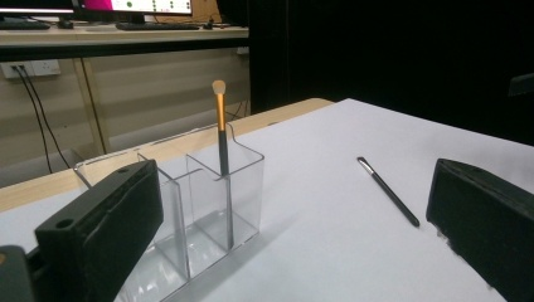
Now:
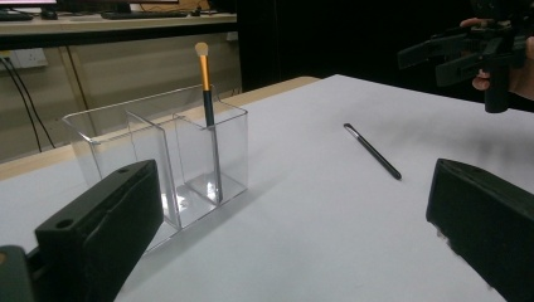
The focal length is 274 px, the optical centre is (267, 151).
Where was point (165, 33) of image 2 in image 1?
[177, 47]
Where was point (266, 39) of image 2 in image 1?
[276, 55]
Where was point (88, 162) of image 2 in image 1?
hidden
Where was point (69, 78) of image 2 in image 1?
[81, 87]
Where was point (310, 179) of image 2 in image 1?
[324, 222]
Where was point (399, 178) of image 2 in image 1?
[418, 225]
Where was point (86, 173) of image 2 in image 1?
hidden
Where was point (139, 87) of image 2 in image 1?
[148, 97]
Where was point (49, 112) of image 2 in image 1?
[59, 119]
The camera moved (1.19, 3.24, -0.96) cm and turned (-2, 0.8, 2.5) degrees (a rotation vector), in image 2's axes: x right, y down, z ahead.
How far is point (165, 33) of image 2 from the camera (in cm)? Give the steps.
Same point in image 1: (177, 47)
Lens distortion: small
With the camera's turn undone = (177, 47) rotated by (2, -0.8, -2.5) degrees = (167, 40)
Shift in y = 40 - 33 = 7 px, too small to triangulate
Depth by eye: about 108.5 cm
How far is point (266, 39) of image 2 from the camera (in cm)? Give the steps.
Same point in image 1: (276, 55)
Lens distortion: small
With the camera's turn undone = (276, 55) rotated by (2, -0.8, -2.5) degrees = (268, 44)
Shift in y = 44 - 39 = 5 px, too small to triangulate
Depth by eye: about 150.1 cm
